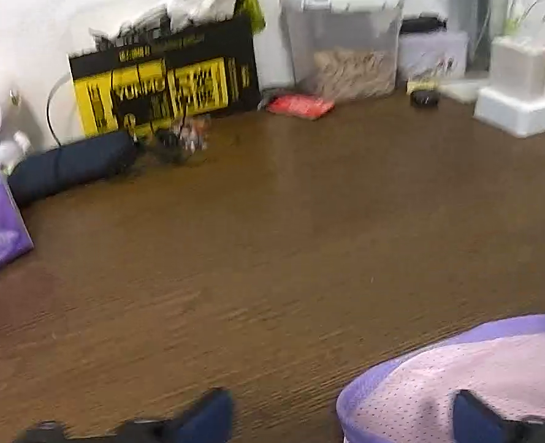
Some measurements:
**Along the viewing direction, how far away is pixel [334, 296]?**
About 24.7 centimetres.

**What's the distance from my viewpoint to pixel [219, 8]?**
Somewhere near 43.2 centimetres.

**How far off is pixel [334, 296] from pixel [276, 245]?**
6.0 centimetres or so.

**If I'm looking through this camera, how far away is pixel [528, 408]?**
About 16.6 centimetres.

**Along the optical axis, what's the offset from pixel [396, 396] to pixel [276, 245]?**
Looks like 10.8 centimetres.

